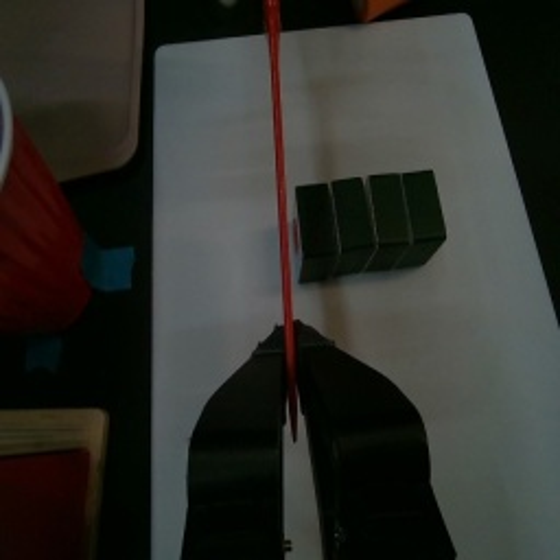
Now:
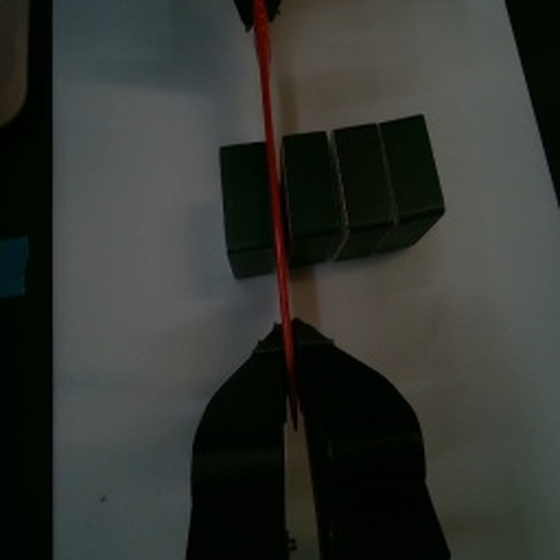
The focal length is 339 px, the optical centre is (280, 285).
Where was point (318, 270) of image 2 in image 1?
[352, 279]
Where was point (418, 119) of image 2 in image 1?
[429, 172]
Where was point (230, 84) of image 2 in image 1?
[286, 142]
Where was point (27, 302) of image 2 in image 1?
[132, 294]
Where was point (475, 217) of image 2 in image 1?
[472, 246]
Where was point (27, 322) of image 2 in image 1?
[132, 308]
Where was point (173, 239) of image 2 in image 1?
[243, 252]
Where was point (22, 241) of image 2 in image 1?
[130, 249]
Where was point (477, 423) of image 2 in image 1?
[475, 400]
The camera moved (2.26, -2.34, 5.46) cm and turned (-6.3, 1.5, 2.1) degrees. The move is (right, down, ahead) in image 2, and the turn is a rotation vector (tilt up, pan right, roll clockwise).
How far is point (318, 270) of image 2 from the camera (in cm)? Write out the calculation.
In image 1: (352, 279)
Lens distortion: small
Without the rotation = (352, 279) rotated by (6.3, -1.5, -2.1) degrees = (342, 239)
Shift in y = 239 − 270 = -31 px
Pixels from centre = 239 − 285 = -46 px
Depth = (focal length × move down − pixels from centre × move ahead) / shift = (339 × (-2.34) − (-46) × 5.46) / (-31) = (-793.26 − (-251.16)) / (-31) = -542.1 / (-31) = 17.5 cm
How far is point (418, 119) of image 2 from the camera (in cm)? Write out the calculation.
In image 1: (429, 172)
Lens distortion: small, but non-square pixels can throw off triangulation
Estimated depth ≈ 14.7 cm
